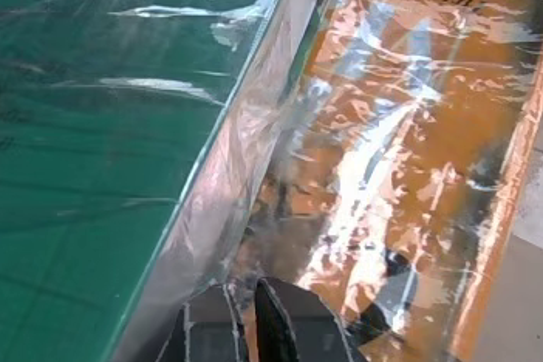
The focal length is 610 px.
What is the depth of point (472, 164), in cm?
14.2
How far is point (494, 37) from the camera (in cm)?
16.7
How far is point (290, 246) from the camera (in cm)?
12.5
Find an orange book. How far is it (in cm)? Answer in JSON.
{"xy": [427, 158], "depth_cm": 14.1}
